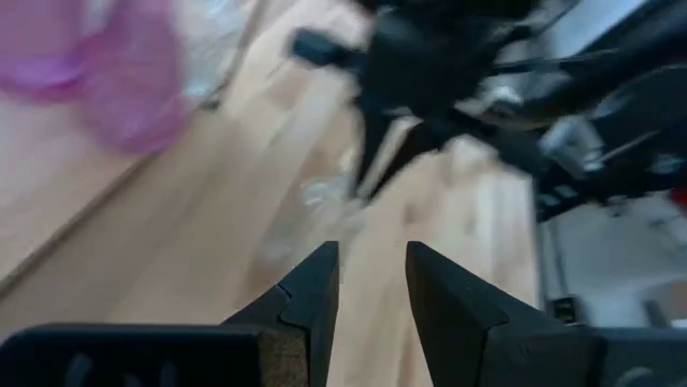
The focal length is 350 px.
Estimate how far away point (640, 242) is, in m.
2.923
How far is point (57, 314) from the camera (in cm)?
21.9
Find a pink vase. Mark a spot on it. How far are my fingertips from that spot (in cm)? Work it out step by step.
Where the fingertips would meet: pixel (377, 257), depth ~ 11.0 cm
Pink vase: pixel (134, 111), depth ~ 22.4 cm
Ahead = object depth - fingertip depth = 22.4 - 11.0 = 11.4 cm
Right of the fingertips ~ -14.7 cm
Down from the fingertips ~ -7.5 cm
Straight-line distance = sqrt(ahead**2 + right**2 + down**2) = sqrt(11.4**2 + (-14.7)**2 + (-7.5)**2) = 20.1 cm
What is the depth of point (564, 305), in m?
0.480
